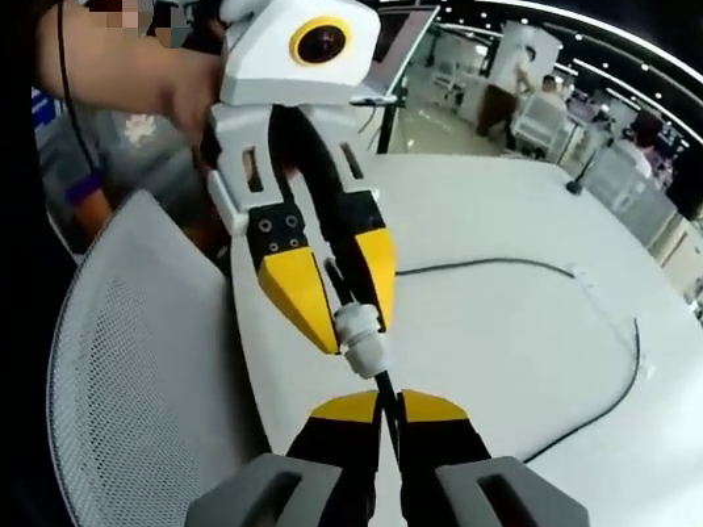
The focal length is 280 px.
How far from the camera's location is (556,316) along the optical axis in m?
0.35

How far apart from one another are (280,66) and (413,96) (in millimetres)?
5038

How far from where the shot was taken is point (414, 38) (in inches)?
16.57

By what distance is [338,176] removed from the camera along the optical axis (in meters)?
0.14

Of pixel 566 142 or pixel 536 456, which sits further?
pixel 566 142

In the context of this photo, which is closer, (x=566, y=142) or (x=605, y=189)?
(x=605, y=189)

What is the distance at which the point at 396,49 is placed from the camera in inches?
18.81

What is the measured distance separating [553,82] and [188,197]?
3.49 meters

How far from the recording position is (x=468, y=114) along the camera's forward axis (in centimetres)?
352.9

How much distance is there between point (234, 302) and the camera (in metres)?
0.34

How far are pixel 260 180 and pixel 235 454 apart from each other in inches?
9.97

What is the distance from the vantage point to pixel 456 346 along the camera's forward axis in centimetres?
31.0

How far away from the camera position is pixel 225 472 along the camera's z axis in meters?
0.18

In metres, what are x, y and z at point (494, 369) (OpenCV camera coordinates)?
(0.171, 0.132, 0.289)

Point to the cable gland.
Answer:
(362, 329)

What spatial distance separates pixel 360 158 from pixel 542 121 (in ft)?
10.58

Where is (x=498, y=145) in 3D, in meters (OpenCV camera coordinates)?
(1.894, -1.554, 3.035)

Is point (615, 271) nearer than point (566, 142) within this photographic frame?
Yes
